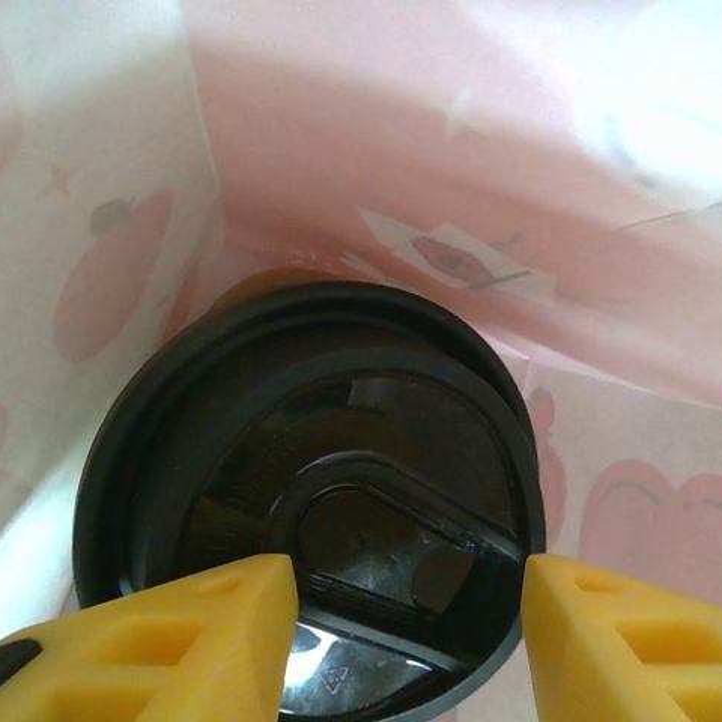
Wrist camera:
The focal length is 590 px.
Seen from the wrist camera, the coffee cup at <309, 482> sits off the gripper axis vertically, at 1 cm up.
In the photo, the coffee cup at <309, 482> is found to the left of the gripper.
